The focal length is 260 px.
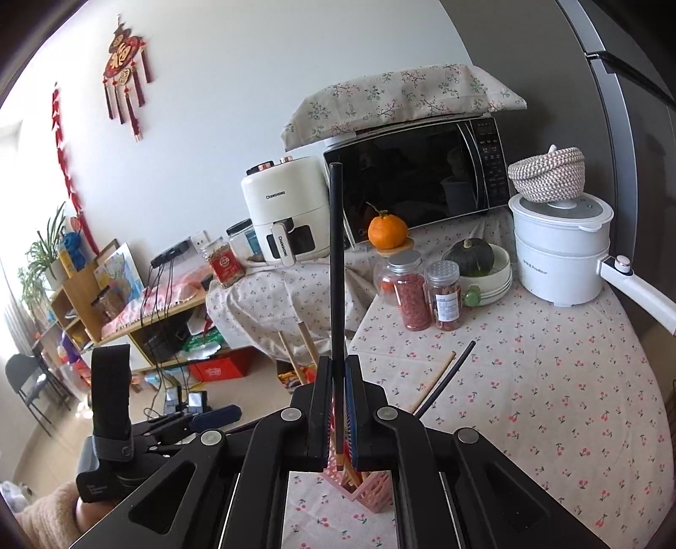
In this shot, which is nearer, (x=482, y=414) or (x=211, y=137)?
(x=482, y=414)

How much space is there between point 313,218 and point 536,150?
711 mm

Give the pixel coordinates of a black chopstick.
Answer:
[336, 270]

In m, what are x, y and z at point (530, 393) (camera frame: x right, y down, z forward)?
(0.275, 0.139, 0.282)

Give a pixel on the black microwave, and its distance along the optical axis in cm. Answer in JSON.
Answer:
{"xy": [418, 178], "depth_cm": 55.1}

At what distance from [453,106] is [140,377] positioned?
1.753 m

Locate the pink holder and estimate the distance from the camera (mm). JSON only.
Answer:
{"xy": [372, 492], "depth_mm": 206}

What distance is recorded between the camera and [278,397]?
889 millimetres

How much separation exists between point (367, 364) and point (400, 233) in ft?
0.872

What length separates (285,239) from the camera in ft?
2.079

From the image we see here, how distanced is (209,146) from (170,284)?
561 millimetres

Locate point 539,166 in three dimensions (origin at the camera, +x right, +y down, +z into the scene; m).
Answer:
(0.342, -0.224, 0.304)

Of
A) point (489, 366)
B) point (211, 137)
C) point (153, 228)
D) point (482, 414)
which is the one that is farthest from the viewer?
point (153, 228)

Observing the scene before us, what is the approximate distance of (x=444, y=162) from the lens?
52.5cm

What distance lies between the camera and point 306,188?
64.8cm

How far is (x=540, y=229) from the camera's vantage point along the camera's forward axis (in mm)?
337

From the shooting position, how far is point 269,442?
61mm

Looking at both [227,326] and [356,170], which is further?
[227,326]

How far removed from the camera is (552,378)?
0.918ft

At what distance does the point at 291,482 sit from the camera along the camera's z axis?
295 millimetres
